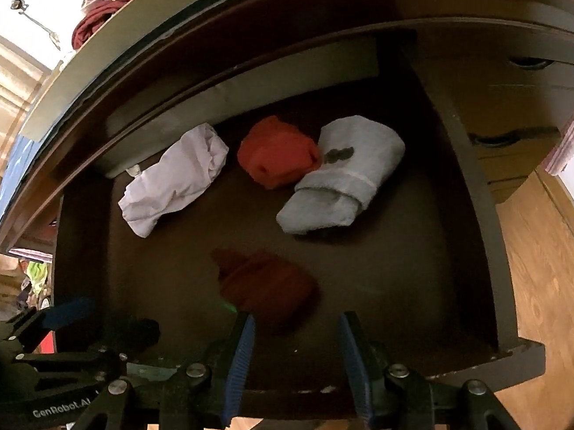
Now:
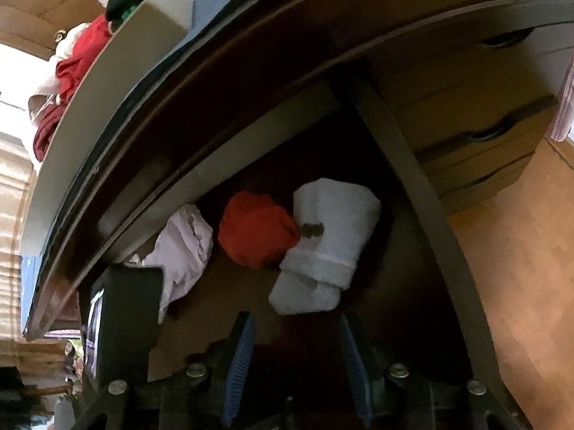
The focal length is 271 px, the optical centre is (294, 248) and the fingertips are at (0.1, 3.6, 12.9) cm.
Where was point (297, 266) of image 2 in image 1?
[320, 181]
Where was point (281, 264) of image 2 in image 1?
[297, 185]
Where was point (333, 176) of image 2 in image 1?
[367, 117]
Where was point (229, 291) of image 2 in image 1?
[232, 211]
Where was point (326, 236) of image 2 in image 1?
[355, 159]
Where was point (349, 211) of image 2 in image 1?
[378, 144]
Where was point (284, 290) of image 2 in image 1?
[296, 207]
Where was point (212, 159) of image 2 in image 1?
[249, 78]
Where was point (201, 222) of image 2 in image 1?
[219, 140]
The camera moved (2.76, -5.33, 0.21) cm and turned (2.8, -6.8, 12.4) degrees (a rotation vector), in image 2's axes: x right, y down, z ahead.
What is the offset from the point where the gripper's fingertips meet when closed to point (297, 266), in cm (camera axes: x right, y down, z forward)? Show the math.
Match in image 1: (320, 181)
Lens distortion: small
Corrected for the turn = (320, 181) rotated by (-2.8, 6.8, -12.4) degrees = (338, 186)
Parallax in y = 186 - 266 = -80 px
Pixels from centre = 186 - 248 = -62 px
Depth = (focal length · move down - pixels from centre · move ahead) / parallax = (271 · (-5.33) - (-62) · 0.21) / (-80) = (-1444.43 - (-13.02)) / (-80) = -1431.41 / (-80) = 17.9 cm
Right of the camera = (x - centre x) · depth / focal length = (297 - 294) · 17.9 / 271 = 0.2 cm
Down from the camera = (y - centre y) · depth / focal length = (266 - 248) · 17.9 / 271 = 1.2 cm
From the fingertips = (right, down, depth) - fingertips = (0.2, 1.2, 17.9) - (0.1, 3.6, 12.9) = (0.1, -2.4, 5.0) cm
Between the fingers? no
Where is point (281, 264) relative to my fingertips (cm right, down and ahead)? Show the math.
Match in image 1: (297, 185)
Lens distortion: small
Corrected for the turn = (297, 185) rotated by (-2.8, 6.8, -12.4) degrees = (317, 196)
Parallax in y = 196 - 264 = -68 px
Pixels from centre = 196 - 248 = -52 px
Depth = (focal length · move down - pixels from centre · move ahead) / parallax = (271 · (-5.33) - (-52) · 0.21) / (-68) = (-1444.43 - (-10.92)) / (-68) = -1433.51 / (-68) = 21.1 cm
Right of the camera = (x - centre x) · depth / focal length = (281 - 294) · 21.1 / 271 = -1.0 cm
Down from the camera = (y - centre y) · depth / focal length = (264 - 248) · 21.1 / 271 = 1.2 cm
From the fingertips = (right, down, depth) - fingertips = (-1.0, 1.2, 21.1) - (0.1, 3.6, 12.9) = (-1.1, -2.4, 8.2) cm
Between the fingers? no
